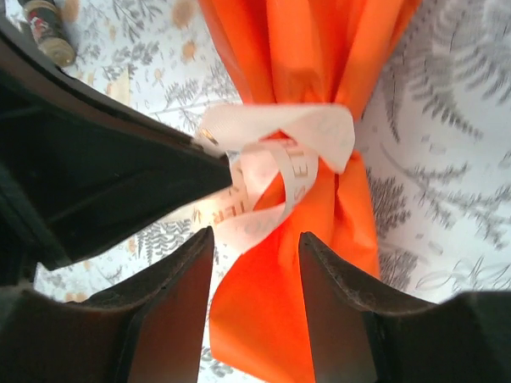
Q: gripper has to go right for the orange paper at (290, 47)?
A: Yep
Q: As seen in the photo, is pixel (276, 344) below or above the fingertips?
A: Below
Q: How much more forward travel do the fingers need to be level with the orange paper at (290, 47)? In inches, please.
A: About 3.4 inches
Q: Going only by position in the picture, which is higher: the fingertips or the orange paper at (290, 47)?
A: The orange paper at (290, 47)
